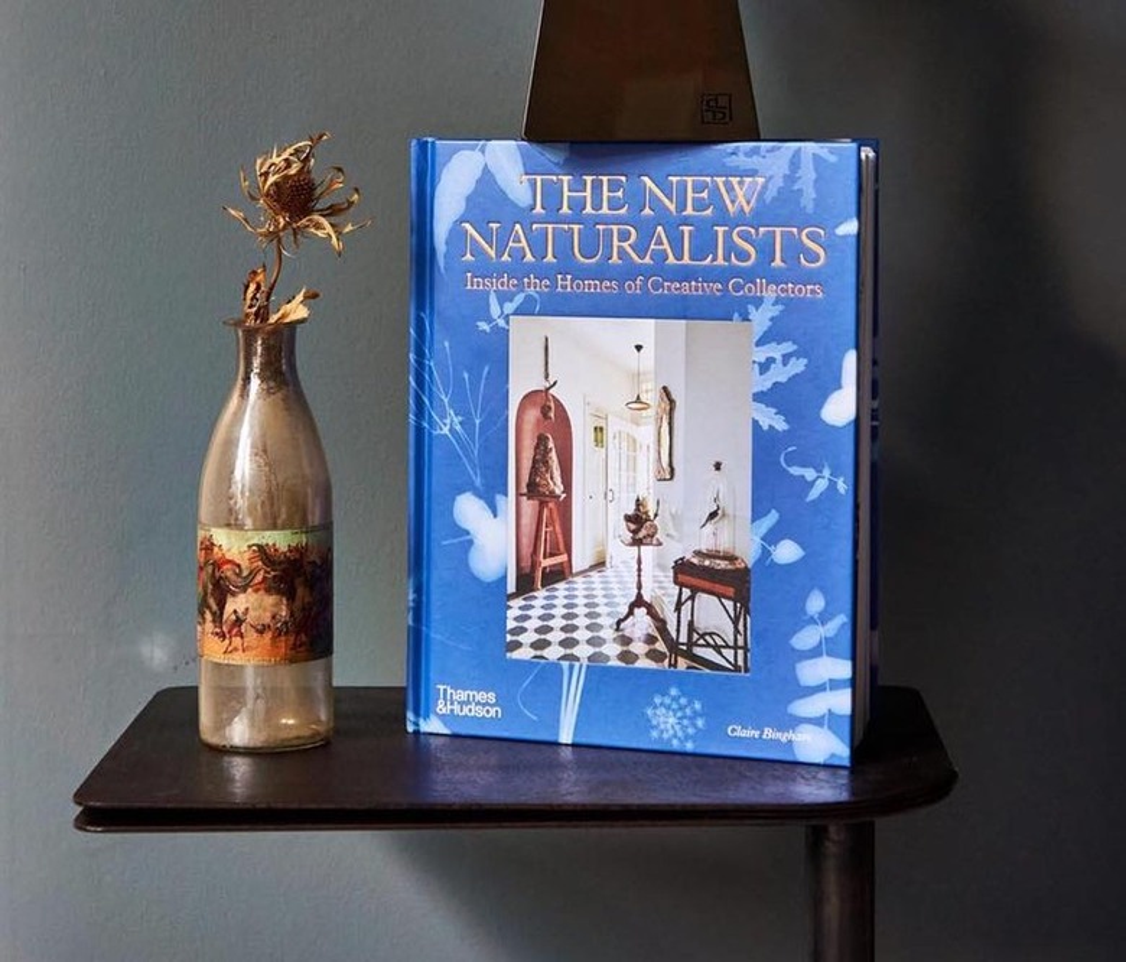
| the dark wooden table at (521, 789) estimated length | 13.8 in |
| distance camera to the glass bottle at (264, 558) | 40.0 in |
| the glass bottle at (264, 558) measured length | 7.2 in |
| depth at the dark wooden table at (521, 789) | 38.4 in |
